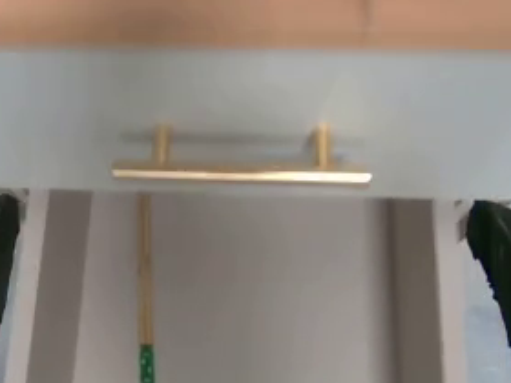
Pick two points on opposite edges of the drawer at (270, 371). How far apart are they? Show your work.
Actual size ≈ 35.4 cm
Opposite edges: (7, 367), (465, 374)
Apparent size = √((465 - 7)² + (374 - 367)²) = 458 px
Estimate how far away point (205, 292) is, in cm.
62.0
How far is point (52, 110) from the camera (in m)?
0.295
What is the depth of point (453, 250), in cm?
47.3
